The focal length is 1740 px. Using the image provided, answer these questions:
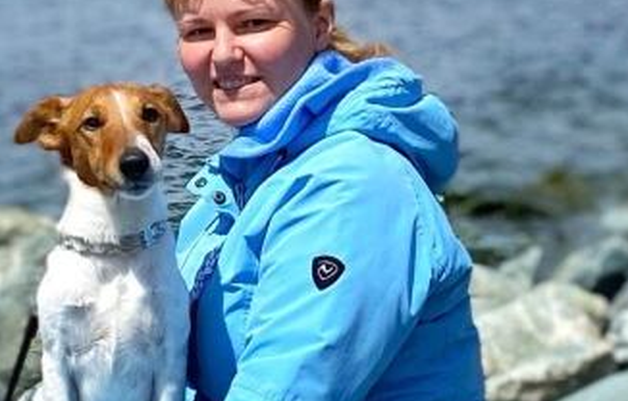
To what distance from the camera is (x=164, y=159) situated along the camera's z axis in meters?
4.40

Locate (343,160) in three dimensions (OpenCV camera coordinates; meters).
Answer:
(0.06, -0.08, 3.73)

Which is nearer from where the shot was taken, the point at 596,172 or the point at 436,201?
the point at 436,201

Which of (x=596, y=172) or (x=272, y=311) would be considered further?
(x=596, y=172)

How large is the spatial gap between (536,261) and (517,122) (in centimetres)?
973

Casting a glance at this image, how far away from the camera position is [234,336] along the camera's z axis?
402 cm

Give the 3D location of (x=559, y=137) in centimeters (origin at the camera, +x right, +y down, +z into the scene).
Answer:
(319, -81, 2287)

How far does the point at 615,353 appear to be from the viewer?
9678mm

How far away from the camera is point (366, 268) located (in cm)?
360

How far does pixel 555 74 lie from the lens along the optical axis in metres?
28.6

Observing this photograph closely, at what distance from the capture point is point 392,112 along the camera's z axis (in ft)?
12.7

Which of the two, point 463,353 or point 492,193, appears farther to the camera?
point 492,193

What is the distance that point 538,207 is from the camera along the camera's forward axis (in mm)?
18242

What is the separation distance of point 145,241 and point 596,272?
9.20m

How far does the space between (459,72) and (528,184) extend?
326 inches

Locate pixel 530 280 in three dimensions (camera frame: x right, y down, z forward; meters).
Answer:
(1.63, 0.60, 13.17)

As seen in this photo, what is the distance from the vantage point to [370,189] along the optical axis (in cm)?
368

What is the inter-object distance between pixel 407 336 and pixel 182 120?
0.76m

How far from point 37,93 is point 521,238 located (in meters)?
13.1

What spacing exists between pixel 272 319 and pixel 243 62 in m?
0.68

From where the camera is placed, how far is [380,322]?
360 cm
